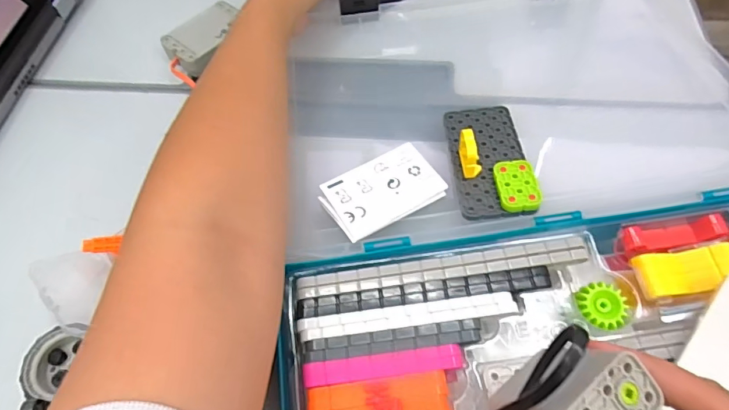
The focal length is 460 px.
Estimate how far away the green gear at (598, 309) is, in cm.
26.1
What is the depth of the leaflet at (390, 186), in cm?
31.0
